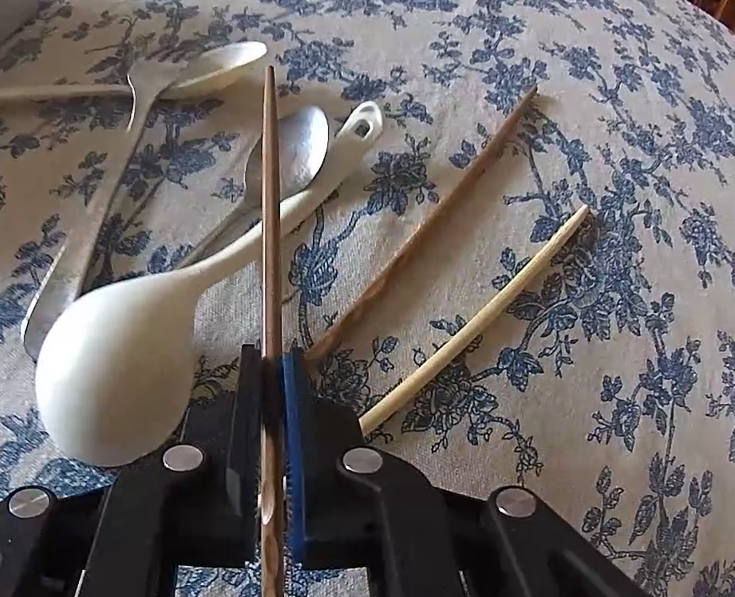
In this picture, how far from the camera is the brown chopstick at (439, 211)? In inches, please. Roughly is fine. 7 inches
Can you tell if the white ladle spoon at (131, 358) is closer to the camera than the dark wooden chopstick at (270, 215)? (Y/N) Y
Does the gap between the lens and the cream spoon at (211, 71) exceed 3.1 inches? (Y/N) Y
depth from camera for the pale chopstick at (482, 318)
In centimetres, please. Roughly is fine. 17 centimetres
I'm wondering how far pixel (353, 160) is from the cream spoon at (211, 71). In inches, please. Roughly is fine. 3 inches
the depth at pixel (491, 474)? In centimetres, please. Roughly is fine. 15 centimetres
